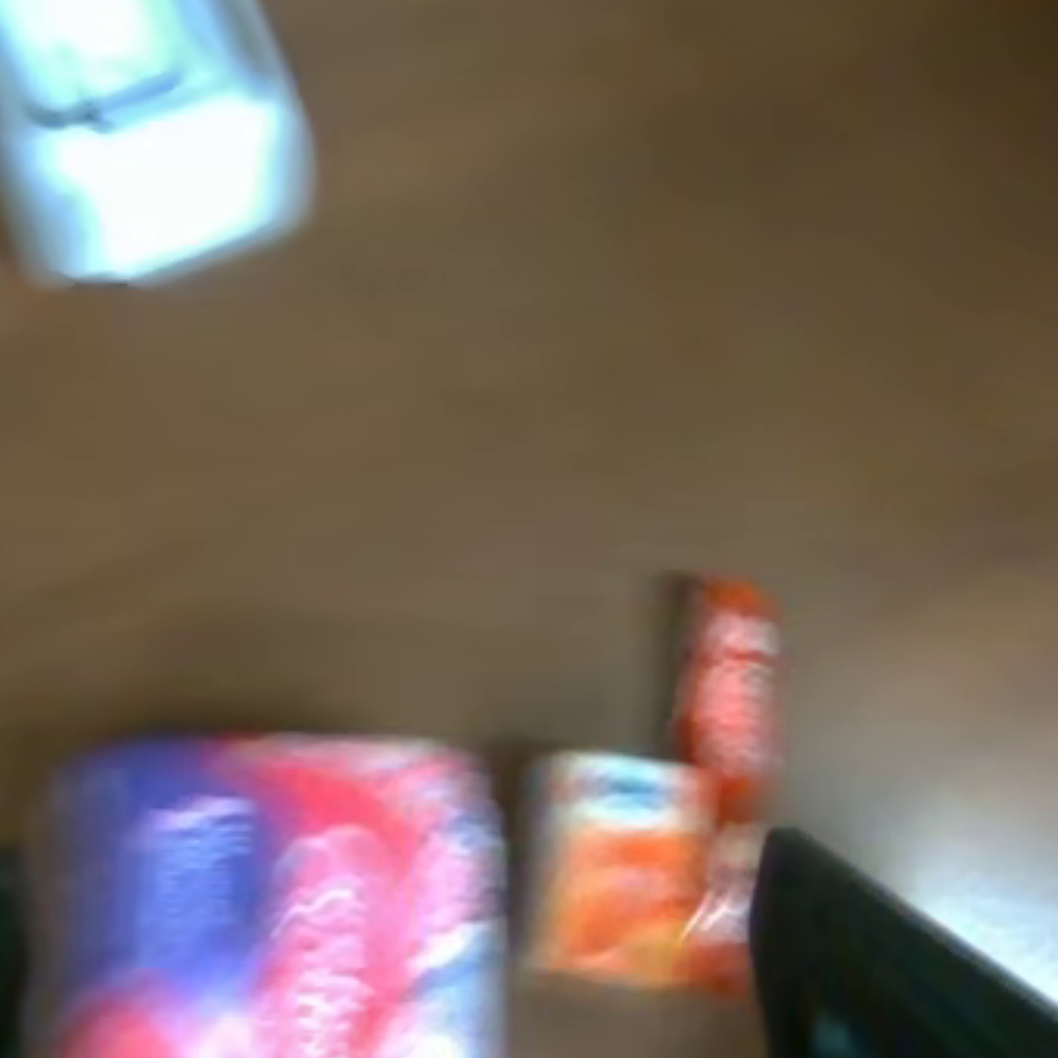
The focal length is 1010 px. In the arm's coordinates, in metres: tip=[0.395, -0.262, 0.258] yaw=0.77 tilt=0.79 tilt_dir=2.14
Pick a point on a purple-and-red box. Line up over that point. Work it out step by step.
Purple-and-red box: pixel (269, 903)
Spot straight below the gripper: (253, 868)
Offset right in the picture ≈ 0.005 m
Offset up in the picture ≈ -0.011 m
Picture right, in the arm's axes = (cos(yaw), sin(yaw)) = (cos(0.77), sin(0.77)) = (0.718, 0.696)
Picture up, in the arm's axes = (-sin(yaw), cos(yaw)) = (-0.696, 0.718)
Move = offset right · picture right + offset up · picture up = 0.005 · (0.718, 0.696) + (-0.011) · (-0.696, 0.718) = (0.011, -0.004) m
New position = tip + move = (0.395, -0.262) + (0.011, -0.004) = (0.406, -0.266) m
Length of the move = √(0.011² + (-0.004)²) = 0.012 m
Already lined up (within 0.02 m)? 0.012 < 0.02, so yes
